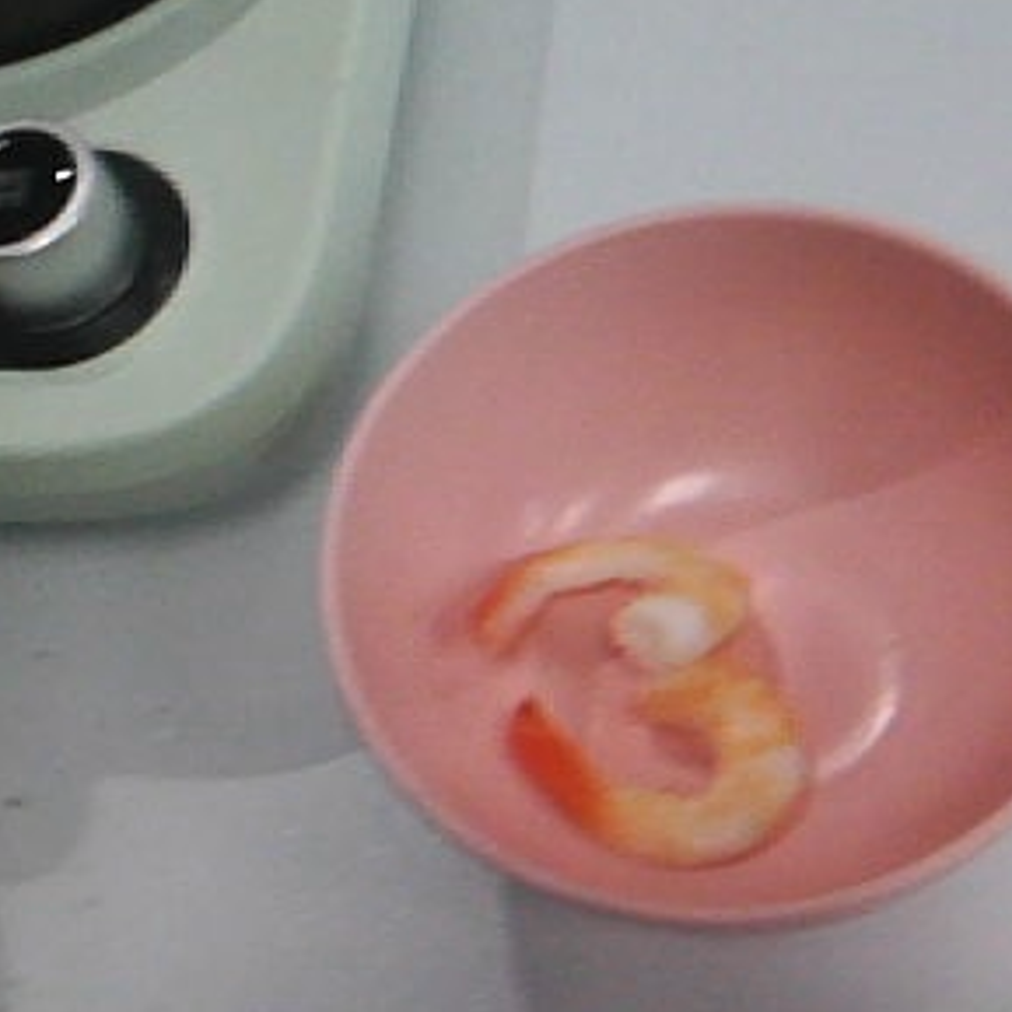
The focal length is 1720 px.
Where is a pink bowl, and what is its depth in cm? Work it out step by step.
Location: (985, 432)
Opposite edges: (730, 211), (730, 922)
Apparent size = 922 - 211 = 711 px
Real size ≈ 12.6 cm
Distance from the camera = focal length · real size / apparent size = 1720 · 12.6 / 711 = 30.5 cm
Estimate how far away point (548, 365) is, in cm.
32.0
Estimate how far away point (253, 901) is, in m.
0.33
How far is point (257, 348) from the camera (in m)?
0.31
